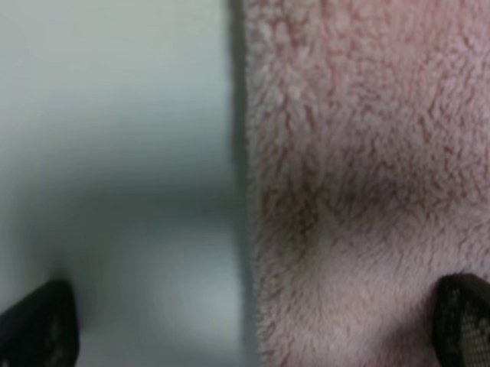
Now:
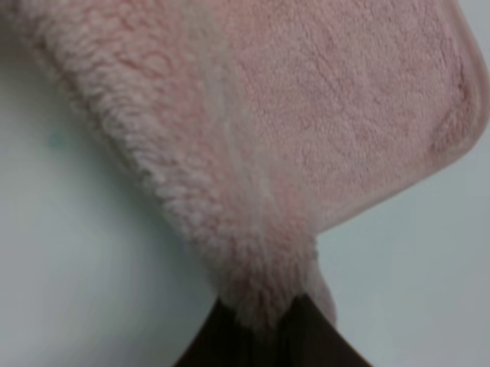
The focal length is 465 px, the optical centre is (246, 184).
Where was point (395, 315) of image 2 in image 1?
out of view
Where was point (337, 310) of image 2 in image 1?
out of view
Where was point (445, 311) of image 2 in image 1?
out of view
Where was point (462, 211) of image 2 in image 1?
out of view
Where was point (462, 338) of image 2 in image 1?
out of view
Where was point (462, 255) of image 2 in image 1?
out of view
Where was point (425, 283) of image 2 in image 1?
out of view
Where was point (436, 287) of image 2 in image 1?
out of view
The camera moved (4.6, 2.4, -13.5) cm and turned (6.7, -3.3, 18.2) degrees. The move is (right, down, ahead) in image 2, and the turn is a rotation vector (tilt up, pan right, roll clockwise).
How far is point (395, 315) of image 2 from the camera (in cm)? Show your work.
In image 1: out of view, so can't triangulate
Depth by eye ≈ 30.0 cm
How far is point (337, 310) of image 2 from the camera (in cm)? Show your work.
In image 1: out of view, so can't triangulate
Depth by eye ≈ 29.2 cm
